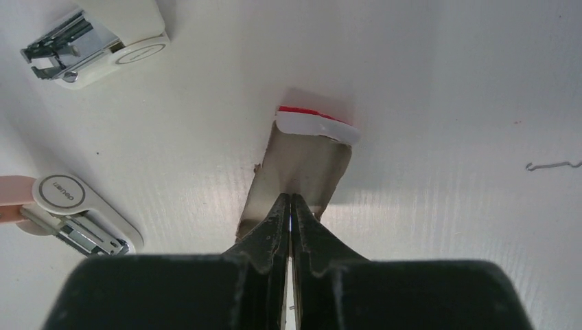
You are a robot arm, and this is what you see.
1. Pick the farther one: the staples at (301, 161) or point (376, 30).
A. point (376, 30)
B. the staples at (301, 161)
B
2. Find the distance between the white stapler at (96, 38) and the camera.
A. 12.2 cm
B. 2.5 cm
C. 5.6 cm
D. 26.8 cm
A
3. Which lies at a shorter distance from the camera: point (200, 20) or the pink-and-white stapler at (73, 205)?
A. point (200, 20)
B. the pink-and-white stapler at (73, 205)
A
